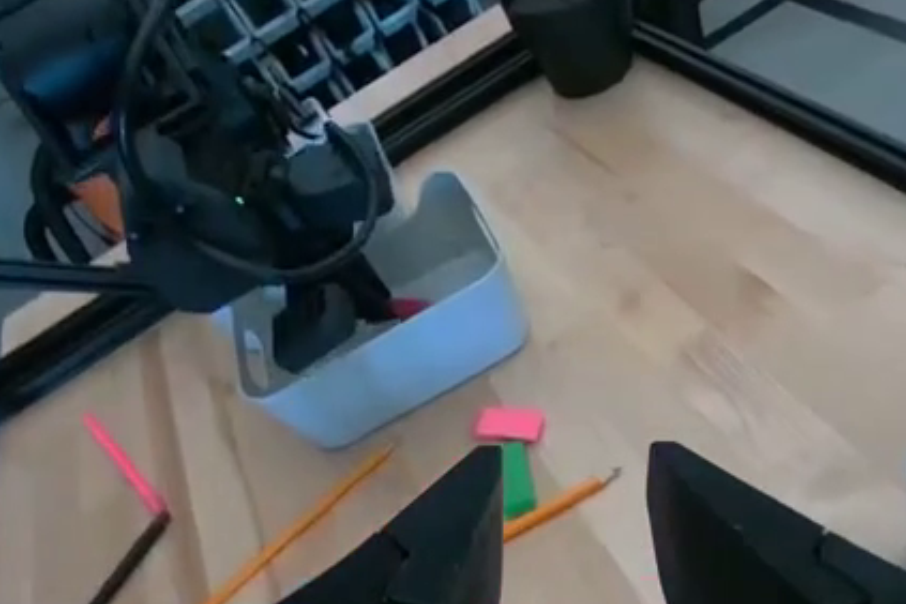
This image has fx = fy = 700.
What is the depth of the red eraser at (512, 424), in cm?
48.1
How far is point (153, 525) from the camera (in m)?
0.508
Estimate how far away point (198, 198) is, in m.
0.327
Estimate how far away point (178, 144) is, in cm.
34.5
